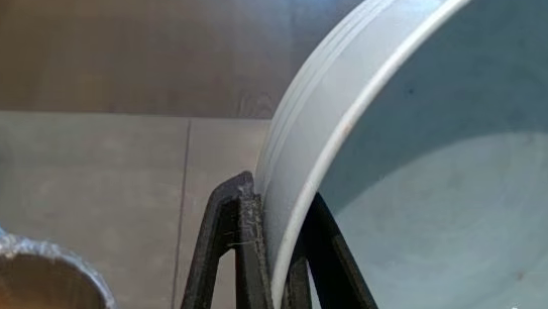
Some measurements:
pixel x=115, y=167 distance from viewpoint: 107.0cm
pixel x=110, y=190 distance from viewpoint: 103.1cm
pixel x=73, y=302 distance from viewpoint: 58.2cm
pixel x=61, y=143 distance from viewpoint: 109.4cm
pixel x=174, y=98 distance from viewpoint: 122.2cm
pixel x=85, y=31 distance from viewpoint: 134.2cm
